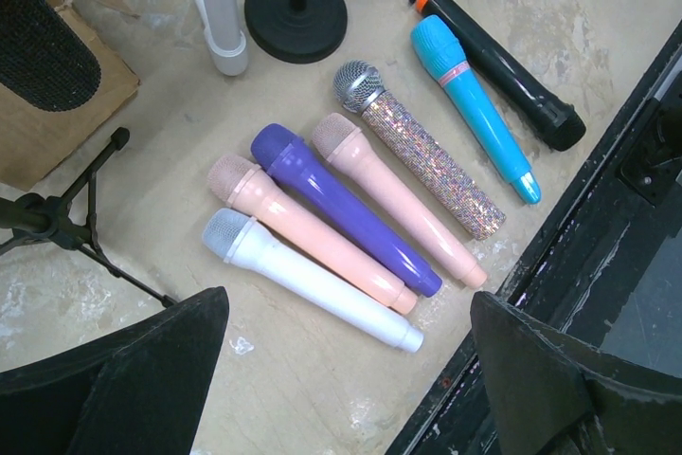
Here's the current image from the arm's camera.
Operator: Figure out the distance from the fingertips to the white microphone. In cm, please.
Robot: 23.8
